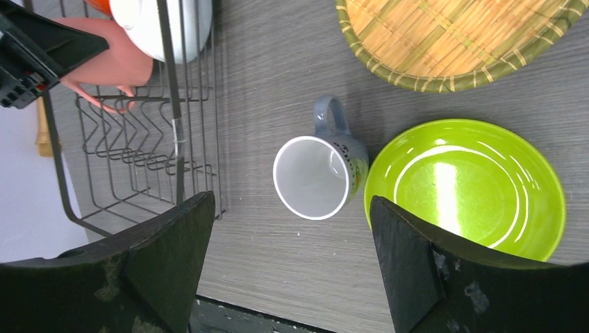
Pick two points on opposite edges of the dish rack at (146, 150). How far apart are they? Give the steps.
Physical size ~ 24.0 cm
Opposite edges: (51, 142), (217, 117)
Size in the image = sqrt((217 - 51)**2 + (142 - 117)**2) = 168 px
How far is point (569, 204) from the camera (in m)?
0.227
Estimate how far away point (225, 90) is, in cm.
37.9
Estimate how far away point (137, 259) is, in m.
0.078
